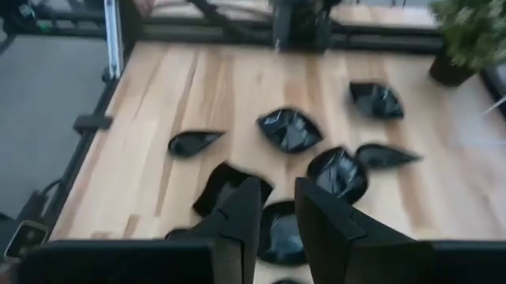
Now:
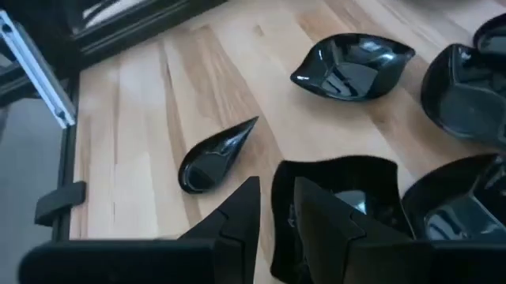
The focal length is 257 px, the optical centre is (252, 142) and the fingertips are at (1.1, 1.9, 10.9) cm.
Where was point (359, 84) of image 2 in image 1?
[289, 141]
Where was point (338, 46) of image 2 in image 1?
[289, 116]
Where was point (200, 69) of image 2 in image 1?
[212, 84]
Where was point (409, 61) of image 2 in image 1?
[318, 143]
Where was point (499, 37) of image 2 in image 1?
[365, 154]
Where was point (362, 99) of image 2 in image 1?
[287, 151]
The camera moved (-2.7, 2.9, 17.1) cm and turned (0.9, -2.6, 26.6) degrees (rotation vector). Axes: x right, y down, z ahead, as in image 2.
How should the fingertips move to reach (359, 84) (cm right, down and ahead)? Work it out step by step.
In image 1: (289, 141)
Lens distortion: small
With the camera's turn undone = (289, 141) rotated by (-0.9, 2.6, -26.6) degrees = (297, 126)
Parallax in x = 297 - 359 = -62 px
Pixels from centre = 297 - 252 = 45 px
Depth = (focal length * move right - pixels from centre * move ahead) / parallax = (257 * (-2.7) - 45 * 17.1) / (-62) = (-693.9 - 769.5) / (-62) = -1463.4 / (-62) = 23.6 cm
Right of the camera: about 9.9 cm
Down from the camera: about -5.4 cm
Offset = (right, down, depth) - fingertips = (9.9, -5.4, 23.6) - (1.1, 1.9, 10.9) = (8.8, -7.3, 12.7) cm
Is that point where the fingertips would close? no
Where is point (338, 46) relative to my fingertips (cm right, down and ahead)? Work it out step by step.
In image 1: (289, 116)
Lens distortion: small
With the camera's turn undone = (289, 116) rotated by (-0.9, 2.6, -26.6) degrees = (286, 103)
Parallax in y = 103 - 46 = 57 px
Pixels from centre = 103 - 142 = -39 px
Depth = (focal length * move down - pixels from centre * move ahead) / parallax = (257 * 2.9 - (-39) * 17.1) / 57 = (745.3 - (-666.9)) / 57 = 1412.2 / 57 = 24.8 cm
Right of the camera: about 8.4 cm
Down from the camera: about -9.3 cm
Offset = (right, down, depth) - fingertips = (8.4, -9.3, 24.8) - (1.1, 1.9, 10.9) = (7.3, -11.2, 13.9) cm
Is that point where the fingertips would close? no
